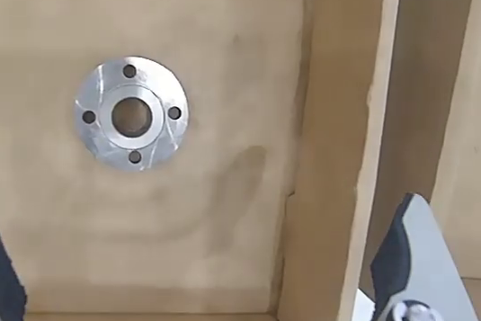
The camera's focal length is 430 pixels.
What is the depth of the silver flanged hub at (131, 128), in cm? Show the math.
Physical size ≈ 5.6 cm
Edge pixels: (131, 57), (131, 170)
Size in the image = 170 − 57 = 113 px
Distance from the camera = focal length × physical size ÷ size in the image = 430 × 5.6 ÷ 113 = 21.3 cm
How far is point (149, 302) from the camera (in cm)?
24.0
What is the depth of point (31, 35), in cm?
20.5
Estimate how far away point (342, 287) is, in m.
0.178
